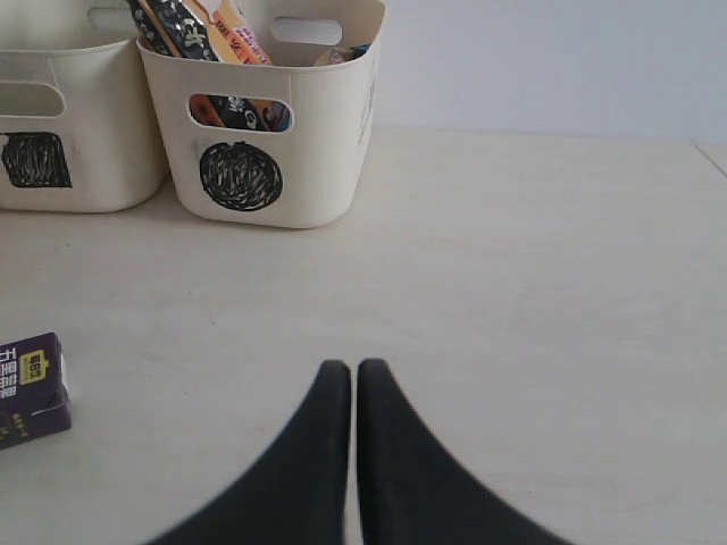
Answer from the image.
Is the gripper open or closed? The gripper is closed, or very nearly so.
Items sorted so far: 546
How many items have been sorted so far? 546 items
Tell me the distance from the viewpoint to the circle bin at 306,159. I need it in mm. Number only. 434
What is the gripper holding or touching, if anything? The gripper isn't holding anything.
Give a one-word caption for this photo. Bins
